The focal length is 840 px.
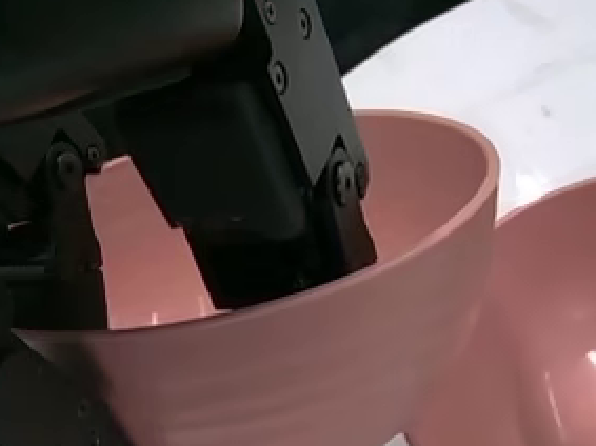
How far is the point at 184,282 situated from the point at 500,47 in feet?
1.199

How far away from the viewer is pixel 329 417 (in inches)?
5.62

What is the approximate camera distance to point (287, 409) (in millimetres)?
138

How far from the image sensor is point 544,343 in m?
0.286

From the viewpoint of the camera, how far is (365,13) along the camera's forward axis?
2.779 ft

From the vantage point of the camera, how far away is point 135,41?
0.267ft

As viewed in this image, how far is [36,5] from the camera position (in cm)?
7.0

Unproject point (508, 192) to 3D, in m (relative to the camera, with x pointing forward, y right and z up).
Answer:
(0.417, 0.103, 0.015)

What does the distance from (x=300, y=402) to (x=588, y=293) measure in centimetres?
17.7

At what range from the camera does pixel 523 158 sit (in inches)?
17.08

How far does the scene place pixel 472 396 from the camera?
265 millimetres

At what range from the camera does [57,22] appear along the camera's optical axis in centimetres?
7.2

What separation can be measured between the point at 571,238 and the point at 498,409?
62mm

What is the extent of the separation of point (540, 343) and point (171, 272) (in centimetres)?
13.4

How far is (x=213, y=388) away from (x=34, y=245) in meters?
0.039

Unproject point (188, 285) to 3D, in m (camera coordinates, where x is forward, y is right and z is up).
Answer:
(0.228, -0.030, -0.017)

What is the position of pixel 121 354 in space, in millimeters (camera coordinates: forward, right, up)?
(127, -27, -20)
